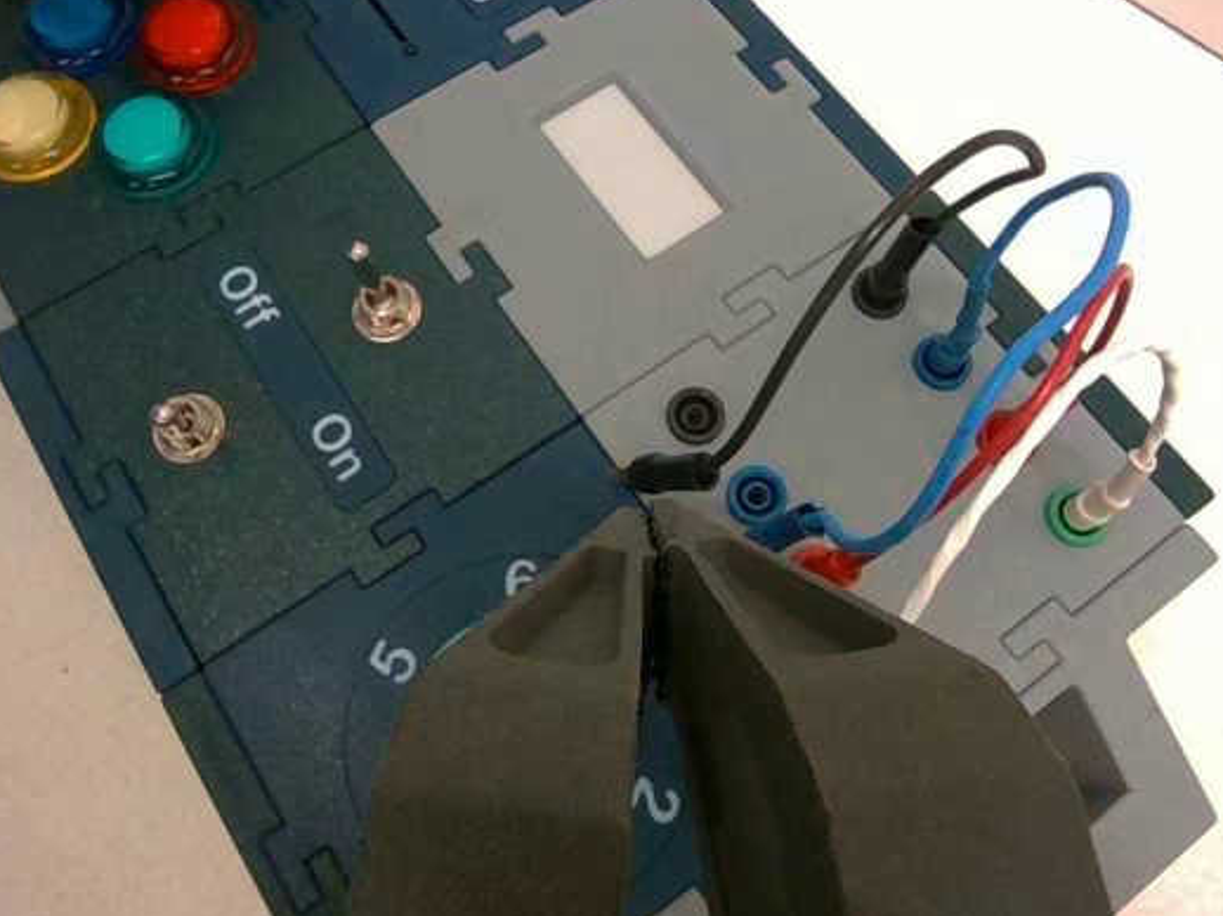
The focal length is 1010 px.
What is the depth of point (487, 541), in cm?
22.3
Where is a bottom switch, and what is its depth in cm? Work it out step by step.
Position in the image: (182, 423)
Opposite edges: (149, 428), (227, 428)
Span in pixels = 227 - 149 = 78 px
Physical span ~ 1.8 cm
Depth = focal length * physical span / span in pixels = 1010 * 1.8 / 78 = 23.3 cm
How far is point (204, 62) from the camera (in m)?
0.265
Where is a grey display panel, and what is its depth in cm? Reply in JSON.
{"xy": [629, 171], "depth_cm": 25.9}
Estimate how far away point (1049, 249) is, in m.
0.341
